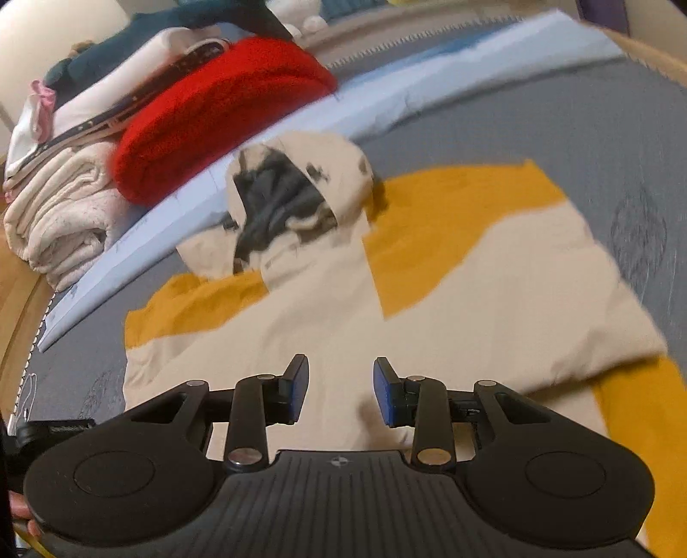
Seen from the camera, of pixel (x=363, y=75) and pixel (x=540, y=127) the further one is pixel (x=363, y=75).
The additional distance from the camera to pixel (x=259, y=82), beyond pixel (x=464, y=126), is 10.5 cm.
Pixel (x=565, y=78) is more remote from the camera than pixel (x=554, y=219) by 19.6 cm.
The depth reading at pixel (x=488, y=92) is 48.7 cm.
